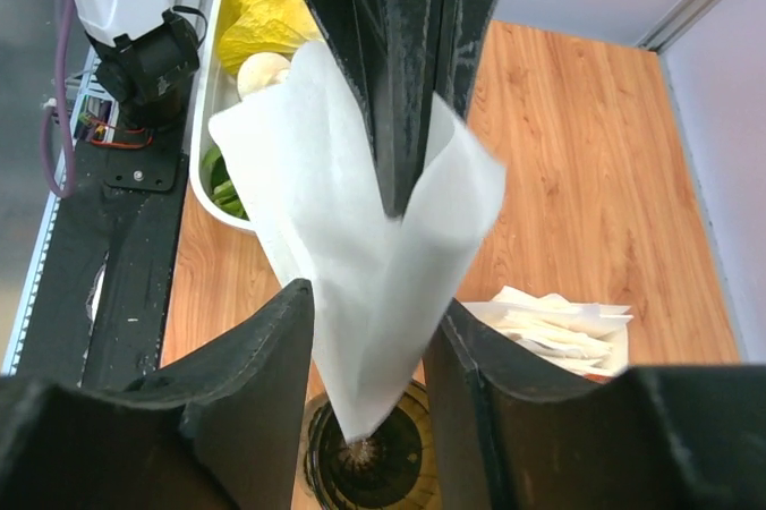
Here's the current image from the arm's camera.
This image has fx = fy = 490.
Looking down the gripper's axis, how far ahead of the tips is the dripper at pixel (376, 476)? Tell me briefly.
It's 1.5 cm.
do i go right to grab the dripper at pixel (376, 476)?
yes
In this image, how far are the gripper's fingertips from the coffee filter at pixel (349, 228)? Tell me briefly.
My estimate: 2.9 cm.
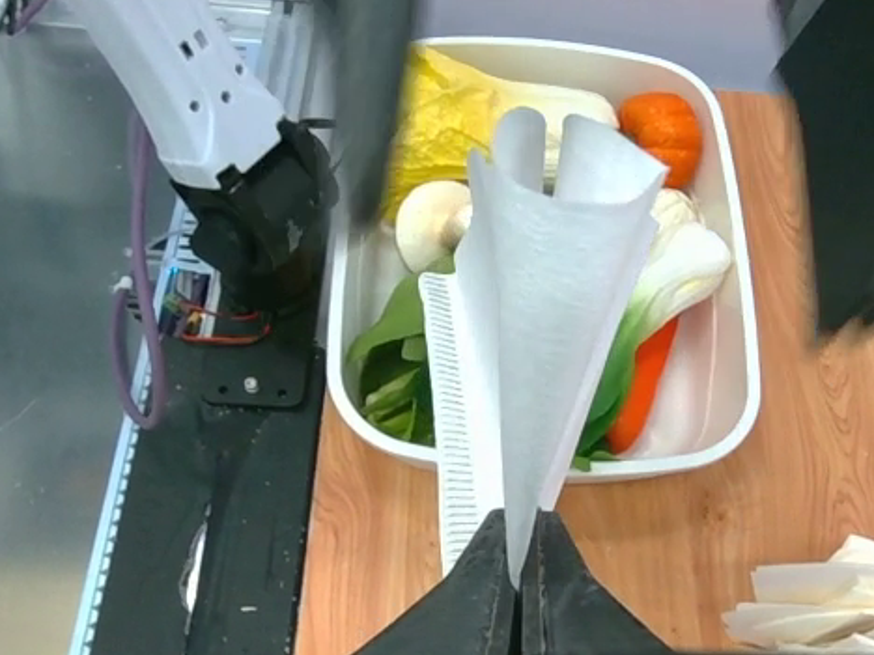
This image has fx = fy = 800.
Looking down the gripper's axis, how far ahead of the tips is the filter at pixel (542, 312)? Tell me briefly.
It's 2.9 cm.
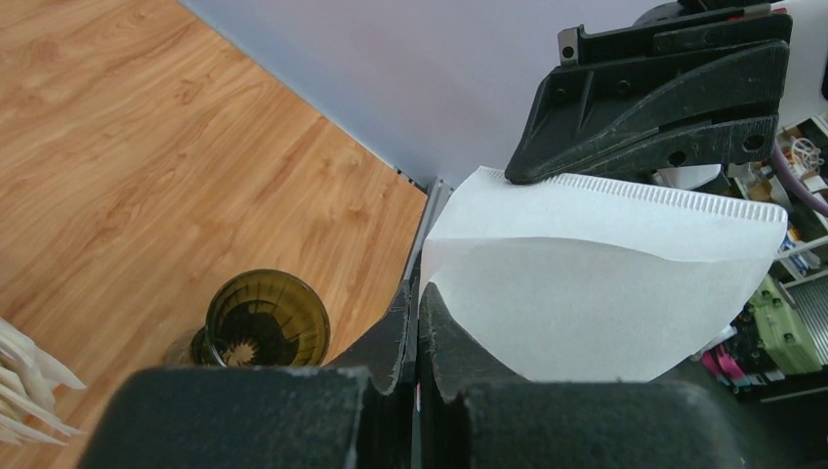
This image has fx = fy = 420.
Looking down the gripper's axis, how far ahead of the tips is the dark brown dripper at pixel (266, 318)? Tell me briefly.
It's 11.5 cm.
